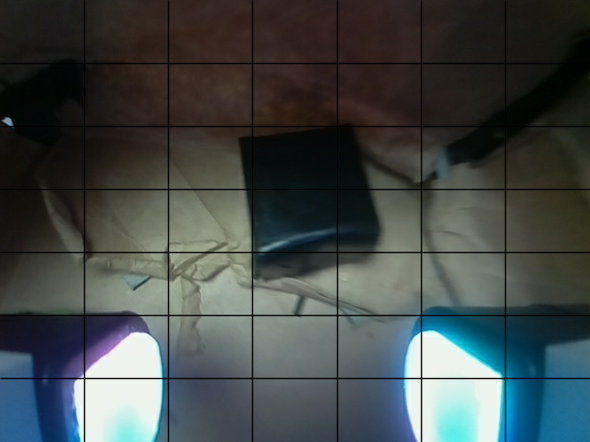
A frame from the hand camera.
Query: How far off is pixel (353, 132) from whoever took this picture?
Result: 5 in
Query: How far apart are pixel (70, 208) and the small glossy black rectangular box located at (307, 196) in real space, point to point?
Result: 3 in
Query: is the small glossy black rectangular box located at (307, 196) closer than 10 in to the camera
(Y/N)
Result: Y
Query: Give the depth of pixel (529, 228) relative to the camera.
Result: 4 in
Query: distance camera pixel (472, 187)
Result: 4 in
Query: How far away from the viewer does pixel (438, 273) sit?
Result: 5 in
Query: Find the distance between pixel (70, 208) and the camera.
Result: 4 in
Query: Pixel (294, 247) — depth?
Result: 4 in
